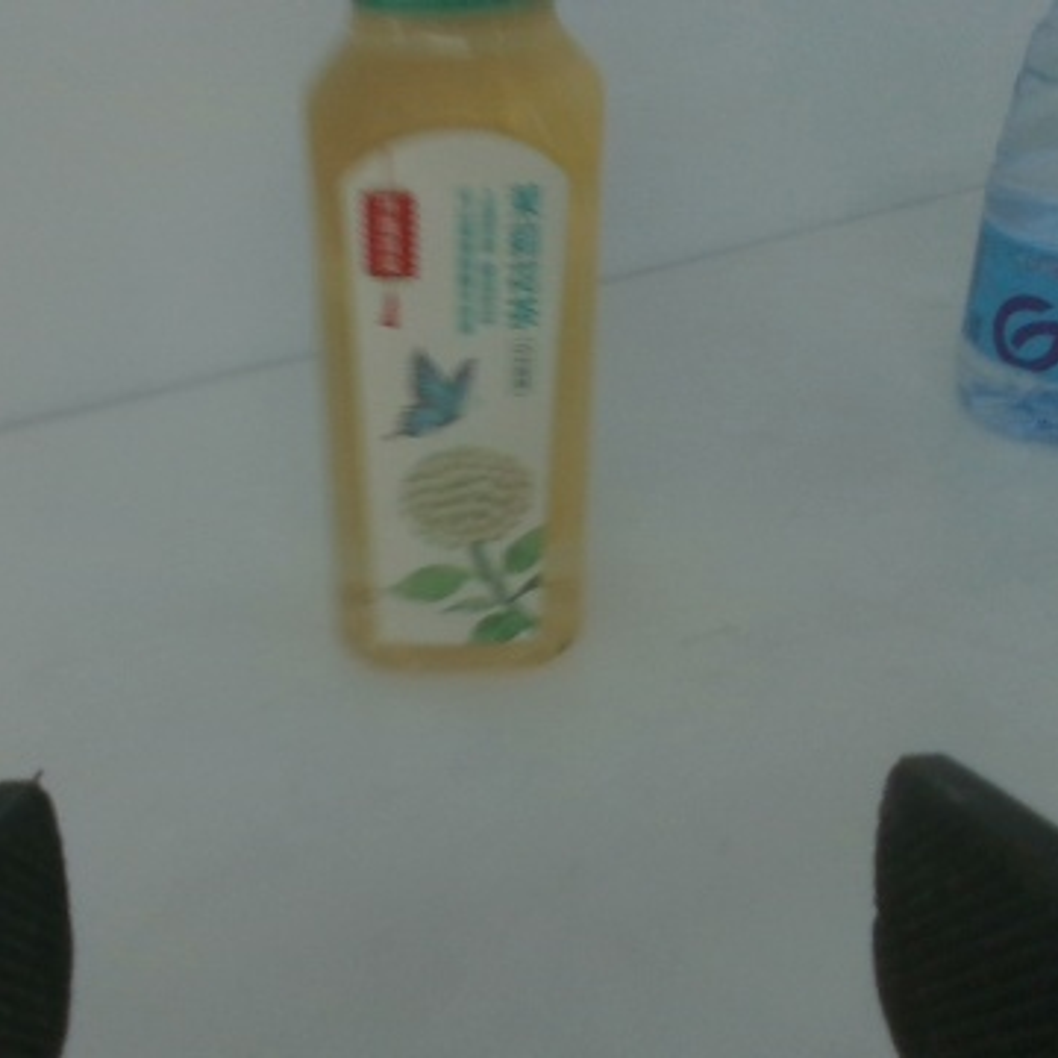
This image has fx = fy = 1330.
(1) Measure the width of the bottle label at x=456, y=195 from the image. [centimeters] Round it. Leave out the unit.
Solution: 4
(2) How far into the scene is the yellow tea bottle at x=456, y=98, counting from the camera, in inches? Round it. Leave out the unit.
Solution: 10
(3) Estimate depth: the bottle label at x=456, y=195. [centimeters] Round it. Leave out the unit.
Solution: 25
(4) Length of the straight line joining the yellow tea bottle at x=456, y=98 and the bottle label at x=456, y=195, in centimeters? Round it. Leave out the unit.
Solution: 2
